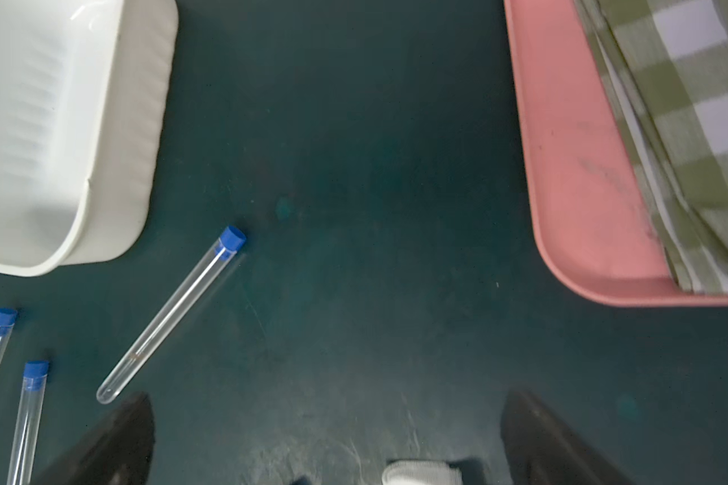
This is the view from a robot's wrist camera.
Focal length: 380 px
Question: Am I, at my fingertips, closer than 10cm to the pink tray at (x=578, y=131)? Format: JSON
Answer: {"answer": false}

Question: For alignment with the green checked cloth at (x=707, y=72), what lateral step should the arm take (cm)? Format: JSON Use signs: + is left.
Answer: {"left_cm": -18.5}

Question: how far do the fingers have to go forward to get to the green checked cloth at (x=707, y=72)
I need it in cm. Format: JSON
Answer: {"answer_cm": 12.9}

